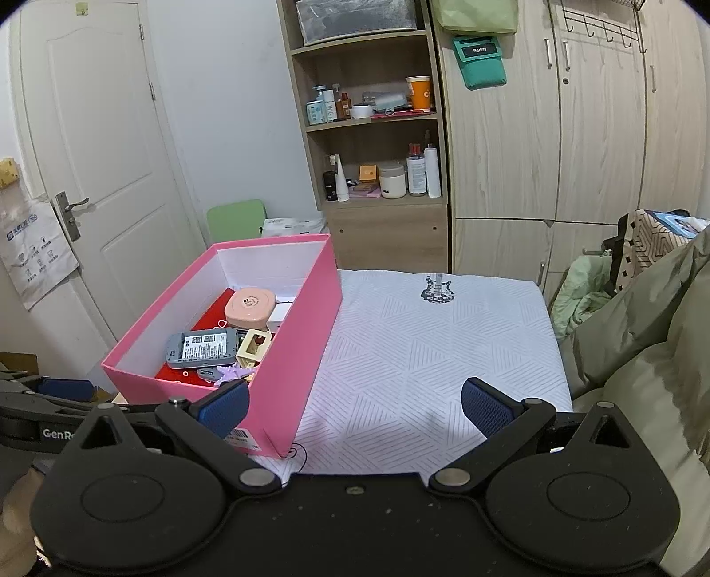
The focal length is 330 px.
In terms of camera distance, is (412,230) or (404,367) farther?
(412,230)

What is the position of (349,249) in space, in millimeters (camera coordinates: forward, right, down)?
(1270, -12, -222)

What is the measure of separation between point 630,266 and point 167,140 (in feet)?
6.45

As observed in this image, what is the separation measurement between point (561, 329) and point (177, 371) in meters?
1.17

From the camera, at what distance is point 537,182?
90.8 centimetres

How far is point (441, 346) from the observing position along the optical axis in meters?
0.40

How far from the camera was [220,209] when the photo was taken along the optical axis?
160.7 centimetres

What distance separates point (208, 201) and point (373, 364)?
62.37 inches

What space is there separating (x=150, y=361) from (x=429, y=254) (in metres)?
1.03

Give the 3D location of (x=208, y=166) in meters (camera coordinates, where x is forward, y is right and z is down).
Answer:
(1.473, -0.738, -0.720)

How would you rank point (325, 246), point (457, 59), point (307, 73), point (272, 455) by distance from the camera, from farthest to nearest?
point (307, 73), point (457, 59), point (325, 246), point (272, 455)

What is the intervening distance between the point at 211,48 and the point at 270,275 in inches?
54.65

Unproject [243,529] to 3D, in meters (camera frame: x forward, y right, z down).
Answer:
(0.043, -0.018, 0.036)

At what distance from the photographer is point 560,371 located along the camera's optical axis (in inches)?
13.19

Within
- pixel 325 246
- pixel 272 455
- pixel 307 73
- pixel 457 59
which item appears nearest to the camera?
pixel 272 455

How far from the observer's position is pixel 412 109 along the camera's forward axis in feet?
3.29

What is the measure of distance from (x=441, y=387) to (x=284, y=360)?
0.560ft

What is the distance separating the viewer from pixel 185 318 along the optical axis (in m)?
0.42

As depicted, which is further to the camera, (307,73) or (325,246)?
(307,73)

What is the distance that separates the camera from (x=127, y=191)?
3.832ft

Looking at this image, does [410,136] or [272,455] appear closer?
[272,455]

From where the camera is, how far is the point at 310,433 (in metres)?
0.32

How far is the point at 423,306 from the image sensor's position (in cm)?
46.7
